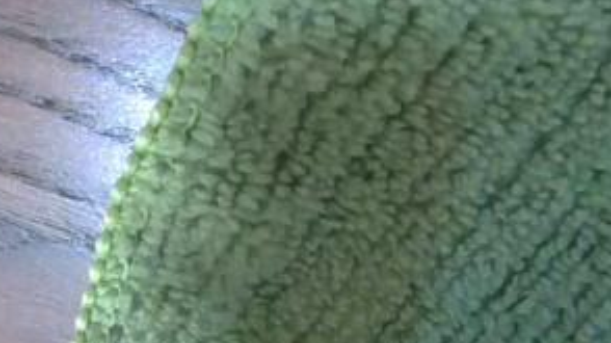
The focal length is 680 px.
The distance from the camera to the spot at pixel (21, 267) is 84 mm.
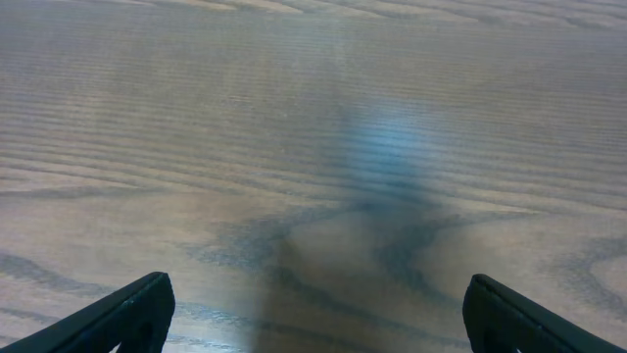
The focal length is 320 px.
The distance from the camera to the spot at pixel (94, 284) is 188 mm.
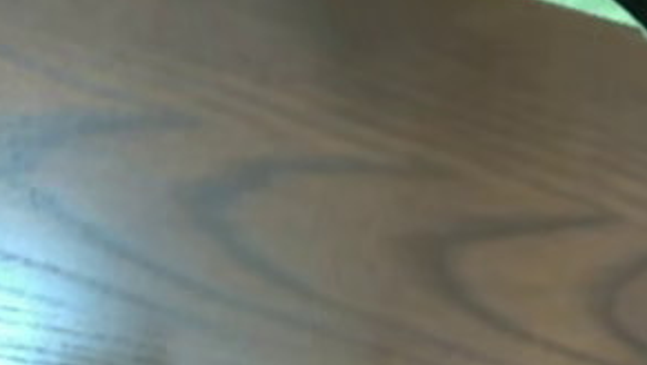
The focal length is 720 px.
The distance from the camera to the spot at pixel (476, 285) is 361 mm.
